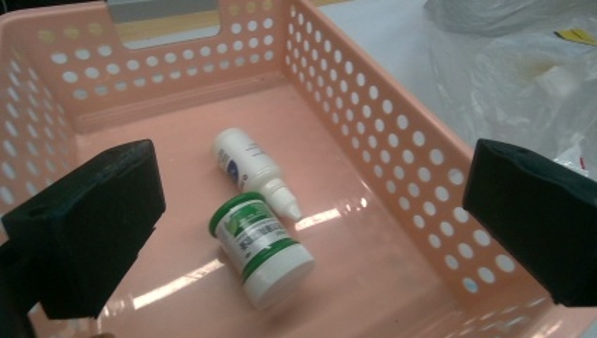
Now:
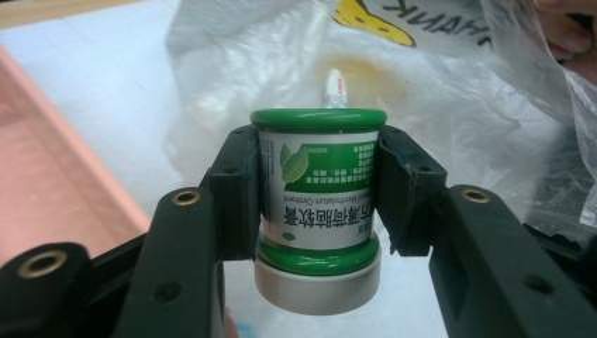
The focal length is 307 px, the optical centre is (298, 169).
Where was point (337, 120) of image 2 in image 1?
moved
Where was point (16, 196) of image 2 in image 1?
[295, 140]
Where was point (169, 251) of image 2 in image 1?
on the gripper
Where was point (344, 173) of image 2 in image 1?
out of view
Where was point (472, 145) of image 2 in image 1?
out of view
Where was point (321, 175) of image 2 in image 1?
out of view
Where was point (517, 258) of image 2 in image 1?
on the gripper
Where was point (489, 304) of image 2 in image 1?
on the gripper
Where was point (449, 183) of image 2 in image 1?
out of view
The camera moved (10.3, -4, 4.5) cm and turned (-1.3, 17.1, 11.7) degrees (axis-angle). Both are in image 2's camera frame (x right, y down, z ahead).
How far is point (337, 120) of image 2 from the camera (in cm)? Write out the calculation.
Match in image 1: it moved, so can't triangulate
Depth by eye: about 8.4 cm
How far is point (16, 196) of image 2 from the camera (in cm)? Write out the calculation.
Match in image 1: (295, 140)
Lens distortion: small
With the camera's turn undone = (295, 140) rotated by (1.3, -17.1, -11.7) degrees = (194, 142)
Shift in x = 194 - 16 = 178 px
Pixels from centre = 194 - 298 = -104 px
Depth = (focal length * move right - pixels from centre * move ahead) / shift = (307 * 10.3 - (-104) * 4.5) / 178 = (3162.1 - (-468)) / 178 = 3630.1 / 178 = 20.4 cm
